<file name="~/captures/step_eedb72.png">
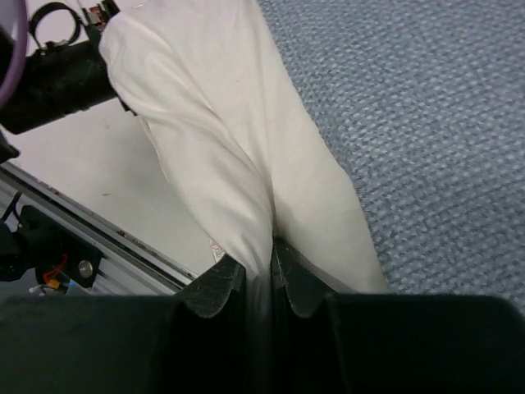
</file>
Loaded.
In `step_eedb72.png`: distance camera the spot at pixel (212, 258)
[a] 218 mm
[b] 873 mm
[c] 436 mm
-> c
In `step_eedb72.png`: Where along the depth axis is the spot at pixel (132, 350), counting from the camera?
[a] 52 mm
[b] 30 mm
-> b
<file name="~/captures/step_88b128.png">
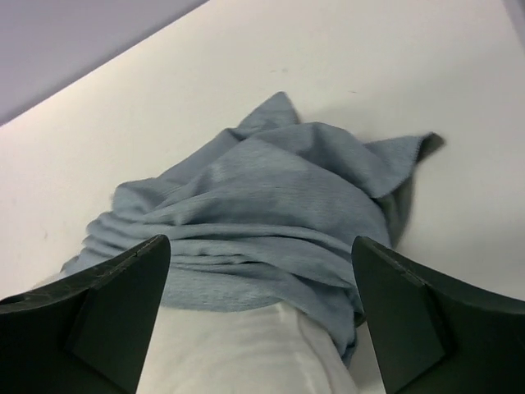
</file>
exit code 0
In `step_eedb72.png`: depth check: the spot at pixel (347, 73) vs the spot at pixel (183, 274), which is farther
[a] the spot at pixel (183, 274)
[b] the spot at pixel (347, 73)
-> a
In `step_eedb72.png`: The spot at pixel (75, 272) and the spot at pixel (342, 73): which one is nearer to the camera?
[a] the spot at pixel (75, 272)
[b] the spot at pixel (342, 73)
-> b
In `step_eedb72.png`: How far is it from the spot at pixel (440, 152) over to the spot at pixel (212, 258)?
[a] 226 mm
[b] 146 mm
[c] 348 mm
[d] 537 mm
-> c
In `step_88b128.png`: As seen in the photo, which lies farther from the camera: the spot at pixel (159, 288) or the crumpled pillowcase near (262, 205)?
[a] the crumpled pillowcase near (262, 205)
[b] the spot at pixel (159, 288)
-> a
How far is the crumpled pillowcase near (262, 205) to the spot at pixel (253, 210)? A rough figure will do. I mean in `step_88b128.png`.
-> 9 mm.
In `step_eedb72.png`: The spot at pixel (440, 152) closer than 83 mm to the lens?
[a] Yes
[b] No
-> b
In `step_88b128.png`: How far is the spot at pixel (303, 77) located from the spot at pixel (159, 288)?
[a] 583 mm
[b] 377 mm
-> b
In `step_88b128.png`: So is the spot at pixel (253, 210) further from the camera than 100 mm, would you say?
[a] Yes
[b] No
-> a
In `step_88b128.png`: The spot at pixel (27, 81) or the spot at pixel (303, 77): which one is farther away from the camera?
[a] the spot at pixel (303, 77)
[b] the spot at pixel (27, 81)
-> b
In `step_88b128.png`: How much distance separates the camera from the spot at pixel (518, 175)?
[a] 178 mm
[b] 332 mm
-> b
